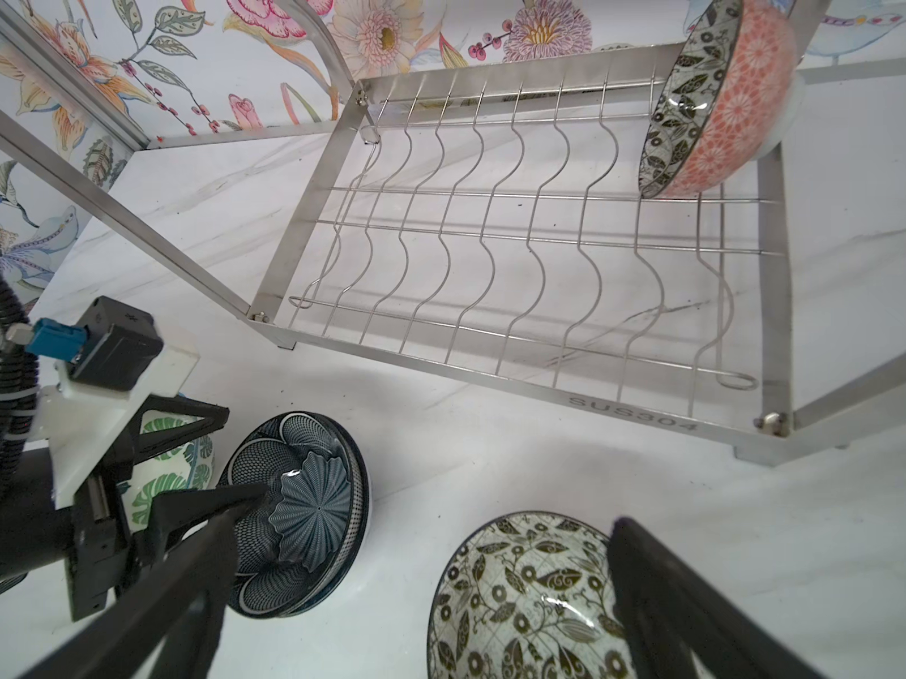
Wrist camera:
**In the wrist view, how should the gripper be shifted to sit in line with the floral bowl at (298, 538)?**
left by 8.3cm and down by 16.3cm

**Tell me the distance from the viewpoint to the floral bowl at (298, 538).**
approx. 26.9cm

